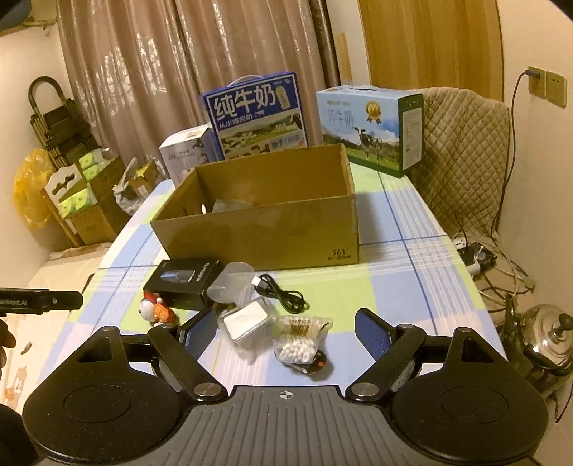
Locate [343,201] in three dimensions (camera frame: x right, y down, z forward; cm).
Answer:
(7.6, -6.1, 34.5)

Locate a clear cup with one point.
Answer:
(229, 283)

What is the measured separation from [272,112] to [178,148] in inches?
9.78

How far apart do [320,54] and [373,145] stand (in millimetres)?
996

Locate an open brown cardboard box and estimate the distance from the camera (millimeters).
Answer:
[272,233], 392 millimeters

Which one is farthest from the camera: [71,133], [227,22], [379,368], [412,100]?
[71,133]

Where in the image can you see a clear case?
(247, 319)

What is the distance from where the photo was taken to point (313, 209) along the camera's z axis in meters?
0.357

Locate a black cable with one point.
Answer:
(283,292)

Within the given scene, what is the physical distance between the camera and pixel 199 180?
567mm

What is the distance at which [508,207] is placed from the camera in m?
0.703

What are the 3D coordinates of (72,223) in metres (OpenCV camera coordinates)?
(-1.163, -0.134, 1.119)

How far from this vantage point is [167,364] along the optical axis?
6.7 centimetres

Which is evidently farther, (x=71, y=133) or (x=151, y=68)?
(x=71, y=133)

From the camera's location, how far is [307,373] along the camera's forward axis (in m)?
0.284

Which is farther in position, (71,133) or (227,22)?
(71,133)

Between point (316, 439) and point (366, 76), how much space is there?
879 millimetres

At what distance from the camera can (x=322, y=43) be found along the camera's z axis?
1.137 metres

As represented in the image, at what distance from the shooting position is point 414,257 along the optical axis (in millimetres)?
402

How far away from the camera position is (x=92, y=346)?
6.5 centimetres

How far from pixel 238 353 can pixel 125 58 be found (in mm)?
1882
